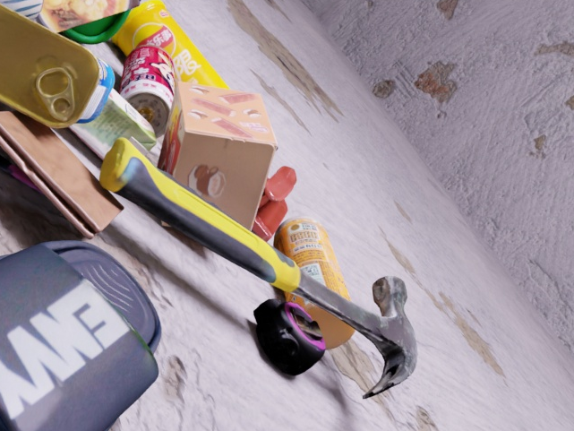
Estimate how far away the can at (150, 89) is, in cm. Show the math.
Opposite edges: (167, 52), (153, 130)
True span ≈ 7.7 cm
Span in pixels = √((167 − 153)² + (130 − 52)²) = 79 px
Focal length ≈ 820 px
Distance = focal length × true span ÷ span in pixels = 820 × 7.7 ÷ 79 = 79.9 cm
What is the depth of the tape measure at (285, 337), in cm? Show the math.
Opposite edges: (289, 302), (289, 375)
True span ≈ 6.0 cm
Span in pixels = 375 − 302 = 73 px
Distance = focal length × true span ÷ span in pixels = 820 × 6.0 ÷ 73 = 67.4 cm
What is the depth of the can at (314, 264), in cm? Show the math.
Opposite edges: (291, 219), (334, 348)
True span ≈ 13.0 cm
Span in pixels = √((334 − 291)² + (348 − 219)²) = 136 px
Distance = focal length × true span ÷ span in pixels = 820 × 13.0 ÷ 136 = 78.4 cm
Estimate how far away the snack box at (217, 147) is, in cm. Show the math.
Opposite edges: (259, 94), (228, 217)
True span ≈ 10.7 cm
Span in pixels = √((259 − 228)² + (217 − 94)²) = 127 px
Distance = focal length × true span ÷ span in pixels = 820 × 10.7 ÷ 127 = 69.1 cm
